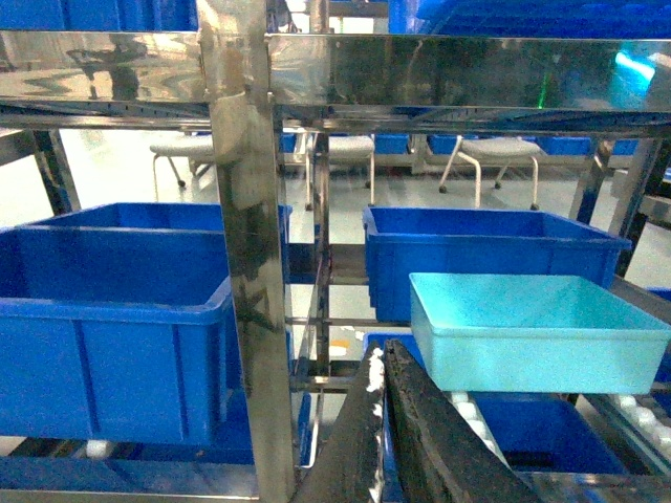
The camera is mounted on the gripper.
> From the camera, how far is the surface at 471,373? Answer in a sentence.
The distance from the camera to the surface at 471,373 is 22.7 inches.
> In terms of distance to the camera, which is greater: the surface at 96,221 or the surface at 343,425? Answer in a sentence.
Measured from the camera, the farther of the surface at 96,221 and the surface at 343,425 is the surface at 96,221.
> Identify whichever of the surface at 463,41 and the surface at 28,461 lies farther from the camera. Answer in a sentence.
From the camera's viewpoint, the farther of the surface at 463,41 and the surface at 28,461 is the surface at 28,461.
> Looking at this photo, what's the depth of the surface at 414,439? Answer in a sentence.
Along the camera's viewing axis, the surface at 414,439 is 3.1 inches out.
